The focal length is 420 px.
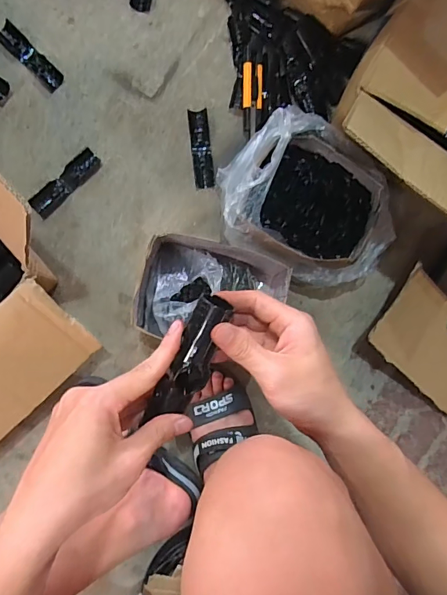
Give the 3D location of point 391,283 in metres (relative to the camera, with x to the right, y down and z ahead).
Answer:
(0.282, -0.024, 0.709)

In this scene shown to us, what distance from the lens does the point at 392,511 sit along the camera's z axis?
0.335m

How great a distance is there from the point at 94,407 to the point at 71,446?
0.029 metres

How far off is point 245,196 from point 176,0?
0.397m

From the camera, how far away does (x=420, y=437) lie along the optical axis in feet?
2.287

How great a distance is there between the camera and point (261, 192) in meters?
0.575

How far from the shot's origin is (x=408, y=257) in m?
0.725

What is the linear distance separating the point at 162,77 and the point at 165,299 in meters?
0.393

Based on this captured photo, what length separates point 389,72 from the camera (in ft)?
1.904

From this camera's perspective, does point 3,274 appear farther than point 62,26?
No

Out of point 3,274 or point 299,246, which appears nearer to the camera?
point 3,274

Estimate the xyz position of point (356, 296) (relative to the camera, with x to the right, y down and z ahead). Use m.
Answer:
(0.222, -0.001, 0.703)

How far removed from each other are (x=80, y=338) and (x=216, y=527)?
41.0 cm

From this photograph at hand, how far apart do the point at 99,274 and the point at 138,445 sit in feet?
1.337

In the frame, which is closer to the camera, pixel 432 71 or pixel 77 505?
pixel 77 505

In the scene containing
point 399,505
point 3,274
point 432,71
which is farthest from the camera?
point 432,71

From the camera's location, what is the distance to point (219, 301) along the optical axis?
1.120ft

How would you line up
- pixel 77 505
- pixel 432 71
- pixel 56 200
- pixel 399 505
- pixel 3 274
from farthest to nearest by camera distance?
pixel 56 200
pixel 432 71
pixel 3 274
pixel 399 505
pixel 77 505

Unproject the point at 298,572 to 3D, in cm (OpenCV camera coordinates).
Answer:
(3.8, 14.0, 21.5)

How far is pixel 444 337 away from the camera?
0.666 m

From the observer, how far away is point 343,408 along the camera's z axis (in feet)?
1.074

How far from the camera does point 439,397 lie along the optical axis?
0.679 m

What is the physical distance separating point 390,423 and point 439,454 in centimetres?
9.5
